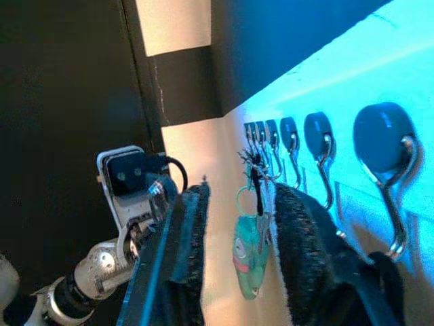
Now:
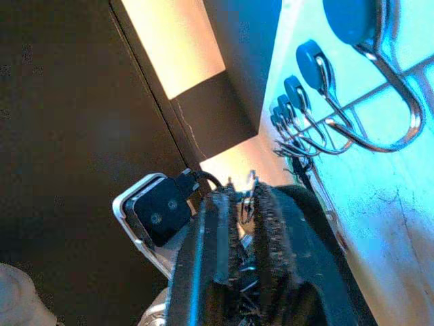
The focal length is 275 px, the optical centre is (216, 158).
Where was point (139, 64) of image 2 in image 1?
[129, 17]
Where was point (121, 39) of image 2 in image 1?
out of view
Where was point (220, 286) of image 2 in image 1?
on the gripper
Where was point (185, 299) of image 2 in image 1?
on the gripper
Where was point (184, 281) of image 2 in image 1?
on the gripper
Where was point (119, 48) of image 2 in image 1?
out of view
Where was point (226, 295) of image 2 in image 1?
on the gripper
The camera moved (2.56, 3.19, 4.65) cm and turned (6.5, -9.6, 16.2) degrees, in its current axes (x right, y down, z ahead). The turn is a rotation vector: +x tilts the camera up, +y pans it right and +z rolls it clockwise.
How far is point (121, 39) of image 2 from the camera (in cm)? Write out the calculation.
In image 1: out of view, so can't triangulate
Depth ≈ 78.3 cm
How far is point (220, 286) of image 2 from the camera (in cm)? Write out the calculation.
In image 1: it moves with the camera, so can't triangulate
Depth ≈ 6.5 cm
